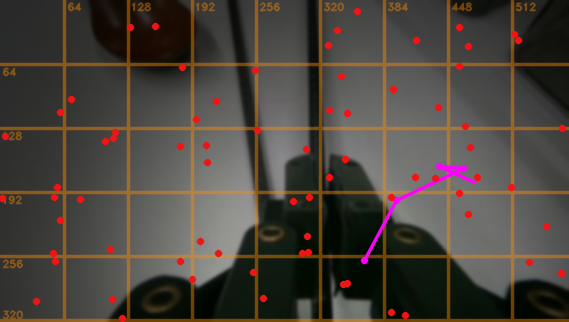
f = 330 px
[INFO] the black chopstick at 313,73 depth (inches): 5.9
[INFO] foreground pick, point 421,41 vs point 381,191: point 381,191
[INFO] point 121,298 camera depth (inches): 4.5
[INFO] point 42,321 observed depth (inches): 4.4
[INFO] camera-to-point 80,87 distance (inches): 6.1
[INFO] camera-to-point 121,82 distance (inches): 6.1
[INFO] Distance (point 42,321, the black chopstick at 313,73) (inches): 5.5
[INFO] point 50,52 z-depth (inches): 6.6
